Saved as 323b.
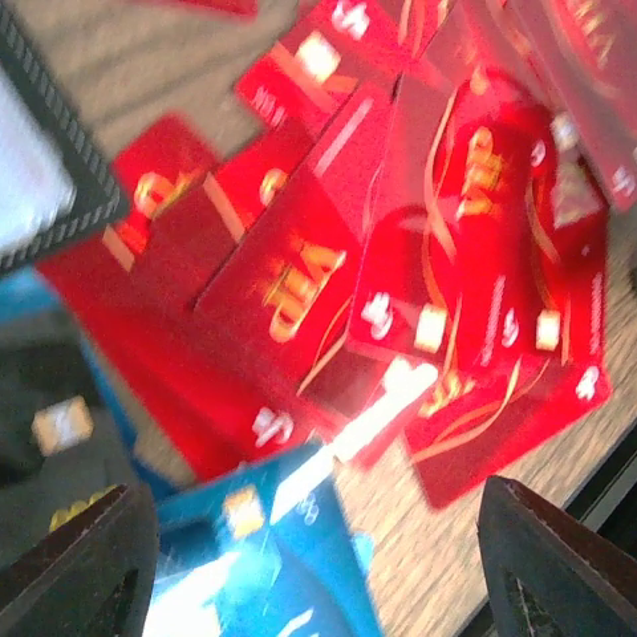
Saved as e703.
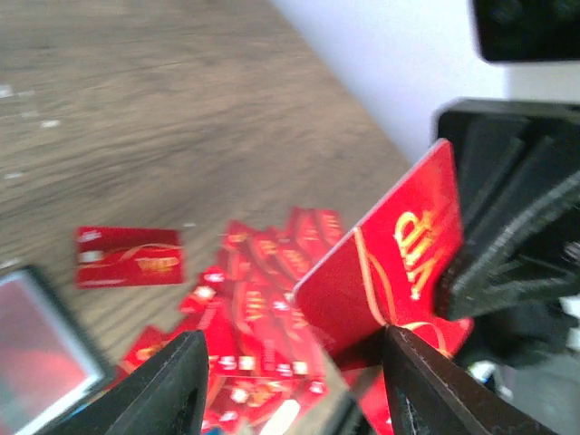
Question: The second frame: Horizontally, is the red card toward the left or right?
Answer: left

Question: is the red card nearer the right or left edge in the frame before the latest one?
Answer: right

